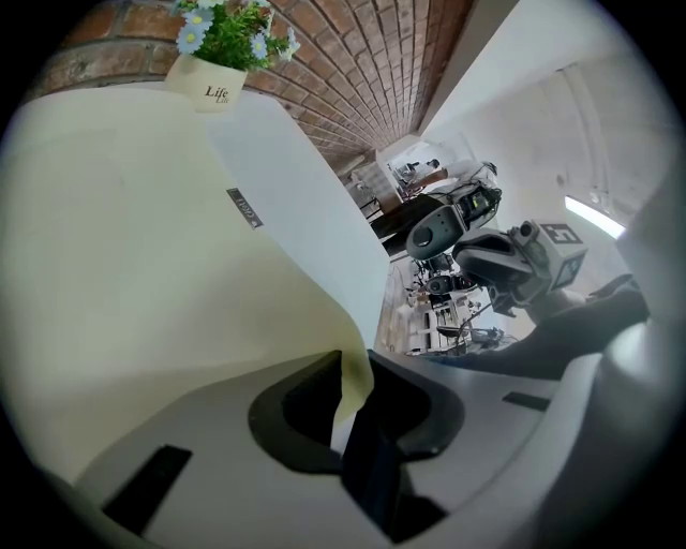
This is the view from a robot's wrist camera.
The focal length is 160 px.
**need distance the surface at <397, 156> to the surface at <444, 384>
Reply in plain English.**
It comes to 284.6 centimeters.

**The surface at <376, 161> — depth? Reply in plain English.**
Around 114.3 centimeters.

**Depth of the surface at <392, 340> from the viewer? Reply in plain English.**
Estimated at 202.7 centimeters.

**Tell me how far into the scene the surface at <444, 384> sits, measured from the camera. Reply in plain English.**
About 5.7 centimeters.

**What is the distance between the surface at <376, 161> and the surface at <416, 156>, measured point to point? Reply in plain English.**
Roughly 246.3 centimeters in a straight line.

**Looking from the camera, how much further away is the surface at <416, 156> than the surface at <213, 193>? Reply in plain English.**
by 256.6 centimeters

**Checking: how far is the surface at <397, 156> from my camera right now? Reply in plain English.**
It's roughly 208.6 centimeters from the lens.

